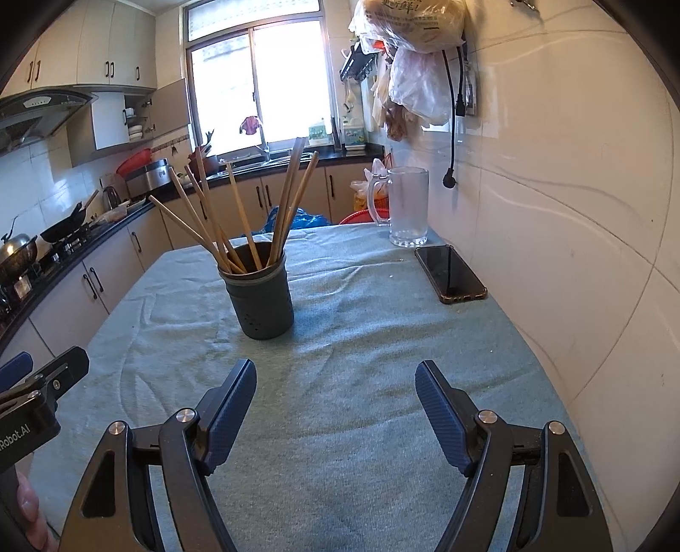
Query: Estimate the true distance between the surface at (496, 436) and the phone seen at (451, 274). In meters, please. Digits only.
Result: 0.364
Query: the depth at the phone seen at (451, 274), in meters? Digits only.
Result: 0.390
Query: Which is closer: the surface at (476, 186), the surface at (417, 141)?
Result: surface at (476, 186)
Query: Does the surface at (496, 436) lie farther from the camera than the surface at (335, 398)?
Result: no
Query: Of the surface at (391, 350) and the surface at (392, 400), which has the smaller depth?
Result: surface at (392, 400)
